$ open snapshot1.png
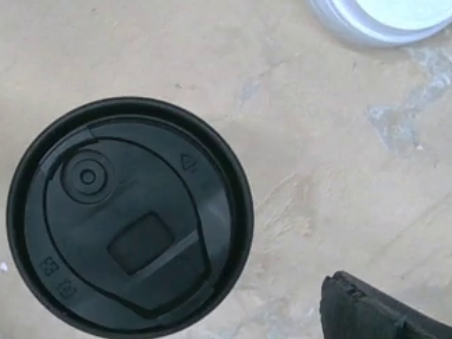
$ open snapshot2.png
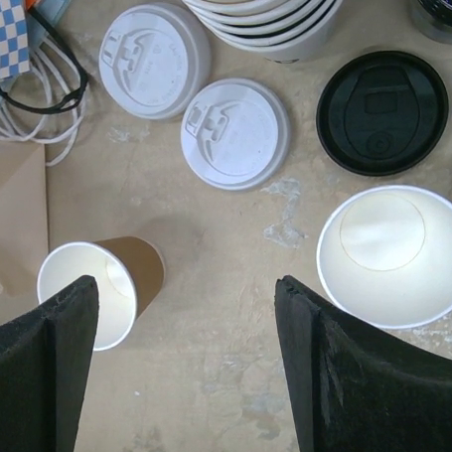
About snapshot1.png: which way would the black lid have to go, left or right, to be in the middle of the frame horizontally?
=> right
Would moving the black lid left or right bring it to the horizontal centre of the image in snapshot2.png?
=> left
